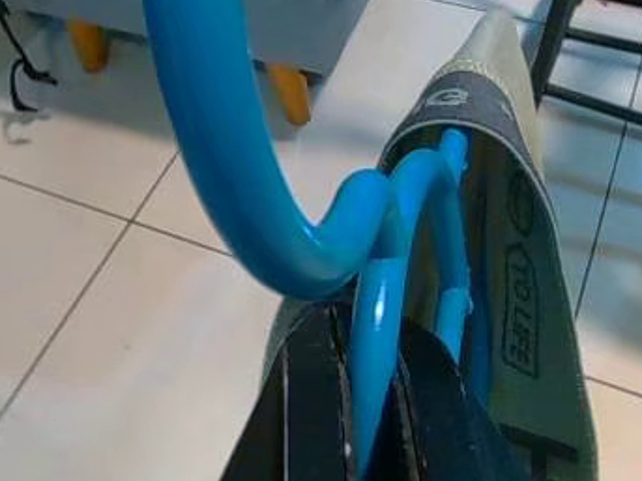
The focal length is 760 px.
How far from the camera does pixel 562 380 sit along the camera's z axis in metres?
0.156

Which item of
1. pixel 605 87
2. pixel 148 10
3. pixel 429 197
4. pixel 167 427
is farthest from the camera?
pixel 605 87

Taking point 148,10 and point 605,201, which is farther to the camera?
point 605,201

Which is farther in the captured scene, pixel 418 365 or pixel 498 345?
pixel 498 345

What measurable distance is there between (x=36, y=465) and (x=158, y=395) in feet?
0.479

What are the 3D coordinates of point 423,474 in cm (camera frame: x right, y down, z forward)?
(0.9, 2.1, 6.9)

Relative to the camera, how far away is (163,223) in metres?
0.976

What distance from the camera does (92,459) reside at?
805 millimetres

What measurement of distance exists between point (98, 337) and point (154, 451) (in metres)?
0.159

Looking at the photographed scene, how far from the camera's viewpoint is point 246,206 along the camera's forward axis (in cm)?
6.2

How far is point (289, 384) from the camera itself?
7.7cm

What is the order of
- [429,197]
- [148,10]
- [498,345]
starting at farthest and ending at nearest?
[498,345]
[429,197]
[148,10]

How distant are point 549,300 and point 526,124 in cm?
3.6

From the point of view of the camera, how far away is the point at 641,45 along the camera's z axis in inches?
43.58

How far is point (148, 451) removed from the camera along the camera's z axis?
80.9cm

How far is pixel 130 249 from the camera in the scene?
0.953 meters

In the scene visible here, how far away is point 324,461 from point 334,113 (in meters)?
1.032

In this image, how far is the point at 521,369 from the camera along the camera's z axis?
6.30 inches

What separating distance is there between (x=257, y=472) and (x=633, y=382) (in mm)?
853

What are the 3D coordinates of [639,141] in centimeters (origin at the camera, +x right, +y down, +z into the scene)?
(42.7, -13.4, 102.7)

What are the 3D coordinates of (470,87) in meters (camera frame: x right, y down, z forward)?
(0.030, -0.031, 0.150)

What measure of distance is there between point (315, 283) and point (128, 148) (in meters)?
1.028

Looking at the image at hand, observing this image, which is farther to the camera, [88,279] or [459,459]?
[88,279]
